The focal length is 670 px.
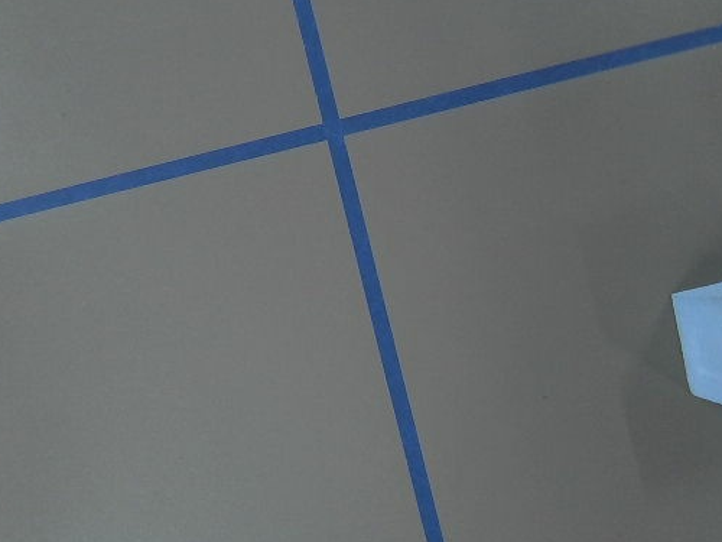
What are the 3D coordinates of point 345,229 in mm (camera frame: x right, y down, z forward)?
(-9, -25, 396)

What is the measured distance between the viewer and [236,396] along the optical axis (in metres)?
0.395

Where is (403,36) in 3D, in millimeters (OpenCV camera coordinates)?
(25, -136, 396)

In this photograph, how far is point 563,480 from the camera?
0.400 metres

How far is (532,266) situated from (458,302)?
0.048m

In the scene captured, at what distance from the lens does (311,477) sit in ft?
1.301

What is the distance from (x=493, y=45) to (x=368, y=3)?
7.6 centimetres

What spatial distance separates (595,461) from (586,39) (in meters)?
0.249

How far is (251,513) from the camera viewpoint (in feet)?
1.299

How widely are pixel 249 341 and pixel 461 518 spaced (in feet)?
0.542

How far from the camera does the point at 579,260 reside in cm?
39.9

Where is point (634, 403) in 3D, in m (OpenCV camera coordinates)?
(0.163, 0.079, 0.400)

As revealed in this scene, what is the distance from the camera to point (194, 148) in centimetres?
39.4

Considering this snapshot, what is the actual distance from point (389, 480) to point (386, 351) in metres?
0.077

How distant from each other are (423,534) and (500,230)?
0.187 meters

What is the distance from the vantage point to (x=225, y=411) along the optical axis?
1.297ft

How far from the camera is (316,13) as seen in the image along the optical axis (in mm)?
395

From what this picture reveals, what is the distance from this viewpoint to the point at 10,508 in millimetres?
393
